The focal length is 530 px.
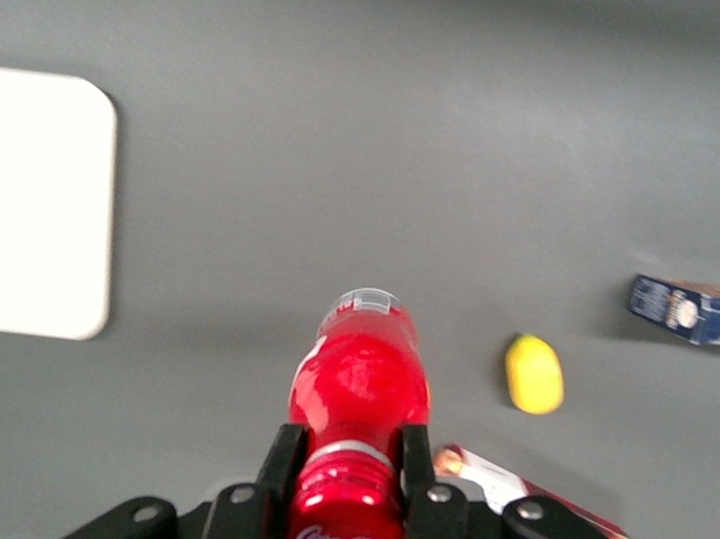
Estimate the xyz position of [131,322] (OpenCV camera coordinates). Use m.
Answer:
(-0.246, 0.057, 0.570)

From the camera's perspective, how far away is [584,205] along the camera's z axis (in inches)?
21.15

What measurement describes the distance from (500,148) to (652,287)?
0.207 metres

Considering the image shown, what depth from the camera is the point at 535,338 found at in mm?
539

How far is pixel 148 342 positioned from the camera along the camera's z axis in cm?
57.2

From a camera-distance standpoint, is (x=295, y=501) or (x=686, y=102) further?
(x=686, y=102)

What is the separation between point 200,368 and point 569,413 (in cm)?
41.0

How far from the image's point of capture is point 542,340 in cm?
55.8

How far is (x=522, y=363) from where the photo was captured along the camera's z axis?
0.524 m

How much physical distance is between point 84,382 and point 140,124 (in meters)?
0.286

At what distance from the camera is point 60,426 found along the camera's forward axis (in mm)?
590

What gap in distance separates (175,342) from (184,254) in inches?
3.82

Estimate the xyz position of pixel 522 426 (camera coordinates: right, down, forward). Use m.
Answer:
(0.181, 0.176, 0.574)

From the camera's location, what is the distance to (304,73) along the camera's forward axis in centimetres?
52.7

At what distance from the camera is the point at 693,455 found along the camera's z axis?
57.2cm

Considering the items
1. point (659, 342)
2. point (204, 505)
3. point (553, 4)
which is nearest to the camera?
point (204, 505)

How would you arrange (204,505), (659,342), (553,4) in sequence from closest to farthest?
(204,505) < (553,4) < (659,342)

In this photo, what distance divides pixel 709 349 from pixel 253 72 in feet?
1.863

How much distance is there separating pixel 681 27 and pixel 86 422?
754 millimetres

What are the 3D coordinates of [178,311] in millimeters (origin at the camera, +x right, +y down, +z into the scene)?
(-193, 45, 567)

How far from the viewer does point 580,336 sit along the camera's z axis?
0.557 meters

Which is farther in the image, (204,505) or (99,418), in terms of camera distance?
(99,418)

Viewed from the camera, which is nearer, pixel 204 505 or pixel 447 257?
pixel 204 505
